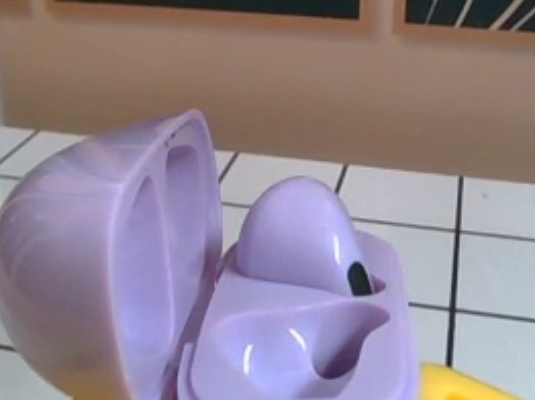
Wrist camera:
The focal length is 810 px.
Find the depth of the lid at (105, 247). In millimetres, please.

61 mm from the camera.

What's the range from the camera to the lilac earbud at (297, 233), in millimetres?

About 81 mm from the camera.

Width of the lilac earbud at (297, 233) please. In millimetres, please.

Roughly 12 mm.

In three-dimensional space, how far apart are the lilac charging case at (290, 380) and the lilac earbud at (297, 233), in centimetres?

Approximately 1.7 cm.

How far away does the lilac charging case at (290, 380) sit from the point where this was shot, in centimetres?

6.8 cm.

